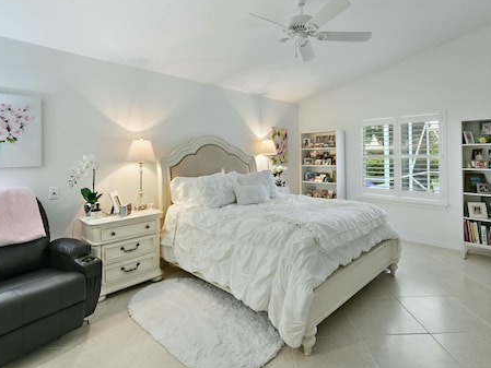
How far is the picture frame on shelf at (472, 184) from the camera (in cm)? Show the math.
Edges: (463, 181), (485, 181)
Actual span: about 32.4 cm
Span in pixels = 485 - 463 = 22 px
Focal length: about 280 px
Distance = focal length * actual span / span in pixels = 280 * 32.4 / 22 = 412.4 cm
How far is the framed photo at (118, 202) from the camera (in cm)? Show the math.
Edges: (116, 191), (119, 213)
Actual span: about 25.0 cm
Span in pixels = sqrt((119 - 116)^2 + (213 - 191)^2) = 22 px
Distance = focal length * actual span / span in pixels = 280 * 25.0 / 22 = 318.2 cm
